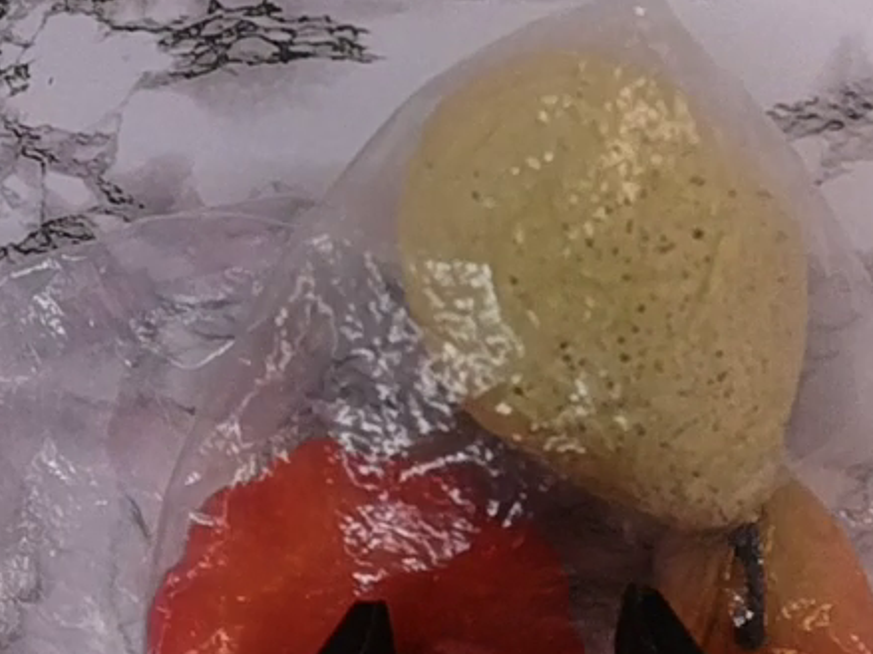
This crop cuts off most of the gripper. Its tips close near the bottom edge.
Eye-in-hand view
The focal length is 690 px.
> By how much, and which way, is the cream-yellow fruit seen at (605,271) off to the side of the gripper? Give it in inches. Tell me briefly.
0.6 in right, approximately.
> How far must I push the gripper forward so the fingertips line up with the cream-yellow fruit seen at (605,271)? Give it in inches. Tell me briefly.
1.2 in or so.
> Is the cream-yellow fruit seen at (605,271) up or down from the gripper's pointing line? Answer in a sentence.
Move up.
